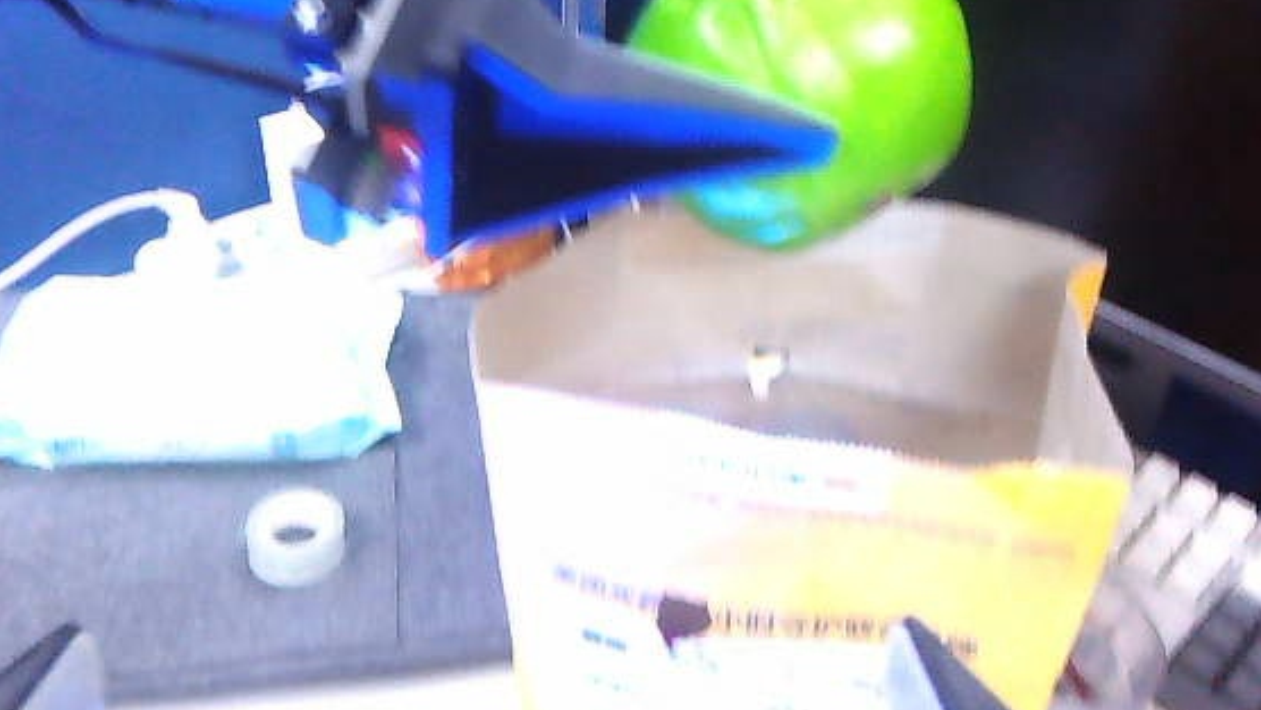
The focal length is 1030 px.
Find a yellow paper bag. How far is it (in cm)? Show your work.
Pixel: (804, 445)
Opposite edges: (492, 507), (1131, 484)
Span in pixels = √((1131 - 492)² + (507 - 484)²) = 639 px
Physical span ≈ 15.8 cm
Depth = focal length · physical span / span in pixels = 1030 · 15.8 / 639 = 25.5 cm
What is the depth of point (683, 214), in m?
0.316
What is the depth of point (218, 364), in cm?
57.7
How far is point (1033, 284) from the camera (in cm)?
31.1
